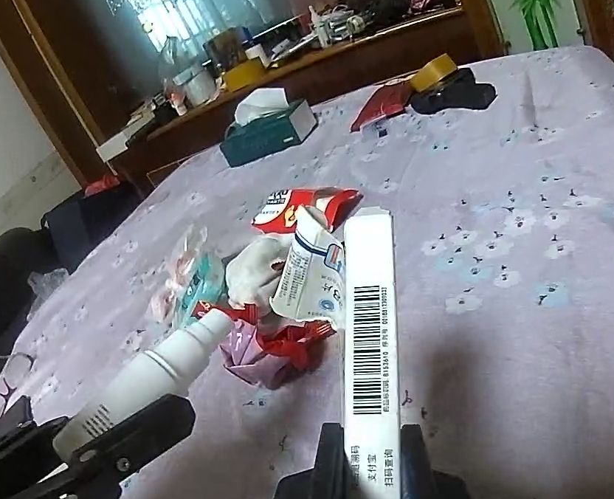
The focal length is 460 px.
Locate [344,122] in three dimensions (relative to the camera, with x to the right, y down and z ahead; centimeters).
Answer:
(5.5, -20.4, 70.4)

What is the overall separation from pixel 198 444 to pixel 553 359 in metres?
0.219

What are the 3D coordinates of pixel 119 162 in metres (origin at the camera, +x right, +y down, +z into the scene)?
(-0.656, -0.317, 1.472)

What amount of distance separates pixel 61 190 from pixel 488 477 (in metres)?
2.005

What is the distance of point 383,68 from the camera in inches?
37.68

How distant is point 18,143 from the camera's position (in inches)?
63.53

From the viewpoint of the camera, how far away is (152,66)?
143.2 centimetres

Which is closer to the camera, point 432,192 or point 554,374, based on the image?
point 554,374

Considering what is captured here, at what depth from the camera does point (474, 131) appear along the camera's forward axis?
46.8 centimetres

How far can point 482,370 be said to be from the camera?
0.213m

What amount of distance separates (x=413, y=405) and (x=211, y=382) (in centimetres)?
16.2

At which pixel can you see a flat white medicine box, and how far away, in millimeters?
(370, 341), 115 millimeters

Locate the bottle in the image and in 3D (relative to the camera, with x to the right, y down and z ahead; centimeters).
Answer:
(159, 370), at (-6.2, 4.8, 17.5)

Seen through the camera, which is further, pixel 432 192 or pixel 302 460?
pixel 432 192

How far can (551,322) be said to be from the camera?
0.702ft

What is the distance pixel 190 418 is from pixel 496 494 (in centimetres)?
13.0

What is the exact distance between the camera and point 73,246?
1372 mm

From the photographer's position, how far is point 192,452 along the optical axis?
10.44 inches

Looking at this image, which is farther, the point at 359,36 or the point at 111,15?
the point at 111,15
